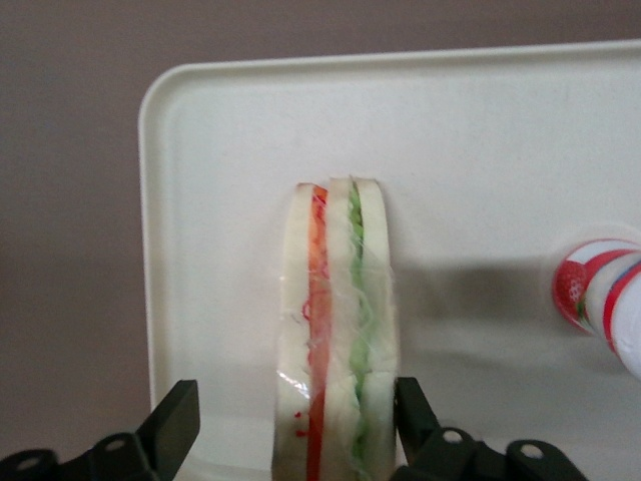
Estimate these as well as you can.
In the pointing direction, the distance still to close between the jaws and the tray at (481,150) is 5.2 centimetres.
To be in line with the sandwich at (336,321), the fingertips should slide 1.7 centimetres to the right.
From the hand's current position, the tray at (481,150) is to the right.
